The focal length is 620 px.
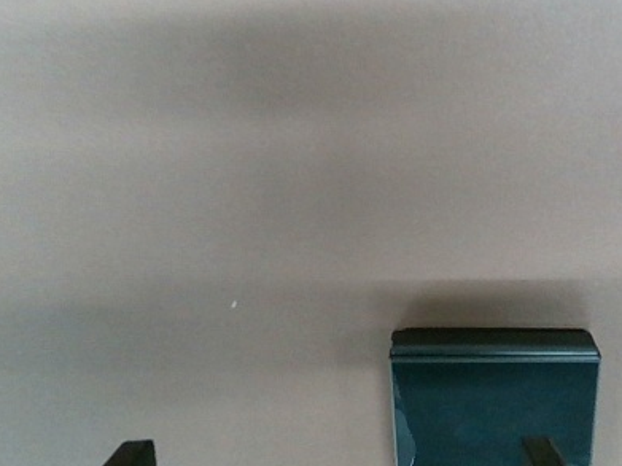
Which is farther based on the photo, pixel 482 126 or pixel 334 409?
pixel 334 409

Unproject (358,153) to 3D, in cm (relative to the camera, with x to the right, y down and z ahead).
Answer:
(1.6, -2.6, 20.3)

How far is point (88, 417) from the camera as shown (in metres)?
0.272

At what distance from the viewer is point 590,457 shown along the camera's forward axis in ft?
0.702

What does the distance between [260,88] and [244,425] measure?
13.8 centimetres

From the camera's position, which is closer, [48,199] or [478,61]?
[478,61]

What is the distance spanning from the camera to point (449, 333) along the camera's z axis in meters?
0.219

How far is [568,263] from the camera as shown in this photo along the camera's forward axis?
0.202m

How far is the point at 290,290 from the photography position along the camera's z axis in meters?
0.228

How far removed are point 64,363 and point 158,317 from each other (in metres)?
0.050

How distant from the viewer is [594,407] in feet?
0.675

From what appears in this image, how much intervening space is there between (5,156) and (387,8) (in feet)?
0.474

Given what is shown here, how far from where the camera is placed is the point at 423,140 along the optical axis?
19.7cm

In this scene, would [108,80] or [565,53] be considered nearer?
[565,53]

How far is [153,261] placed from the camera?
0.771 ft

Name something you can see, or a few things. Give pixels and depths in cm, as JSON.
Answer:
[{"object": "phone", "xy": [493, 427], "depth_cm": 21.8}]

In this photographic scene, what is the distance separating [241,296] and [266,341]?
0.067 ft

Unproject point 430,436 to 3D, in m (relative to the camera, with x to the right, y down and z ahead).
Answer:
(0.044, 0.075, 0.225)
